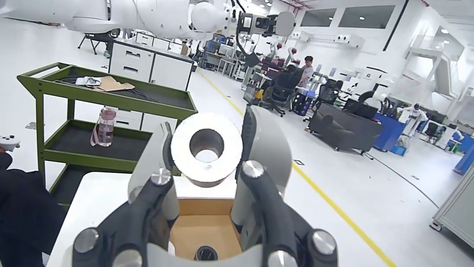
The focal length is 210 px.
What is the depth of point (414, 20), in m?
4.385
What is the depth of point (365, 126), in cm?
326.7
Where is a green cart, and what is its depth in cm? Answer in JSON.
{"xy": [40, 128], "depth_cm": 83.4}
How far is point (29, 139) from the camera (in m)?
1.620
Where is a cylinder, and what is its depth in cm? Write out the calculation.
Position in the image: (205, 252)
Endpoints: (195, 253), (216, 253)
Size in pixels = 216 - 195 = 21 px
Physical size ≈ 4.7 cm
Depth = focal length · physical size / size in pixels = 210 · 4.7 / 21 = 47.0 cm
